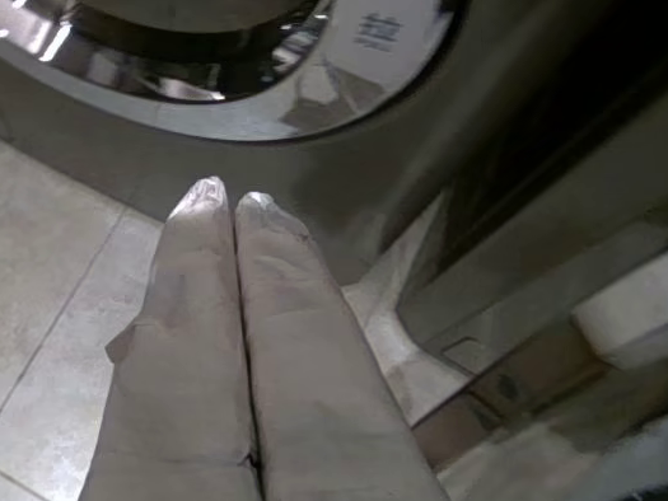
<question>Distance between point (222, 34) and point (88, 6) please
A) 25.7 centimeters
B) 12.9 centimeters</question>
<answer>B) 12.9 centimeters</answer>
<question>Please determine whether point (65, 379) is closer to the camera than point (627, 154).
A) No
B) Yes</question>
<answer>A) No</answer>
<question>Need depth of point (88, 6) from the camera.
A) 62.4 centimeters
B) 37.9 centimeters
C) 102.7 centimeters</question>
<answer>A) 62.4 centimeters</answer>
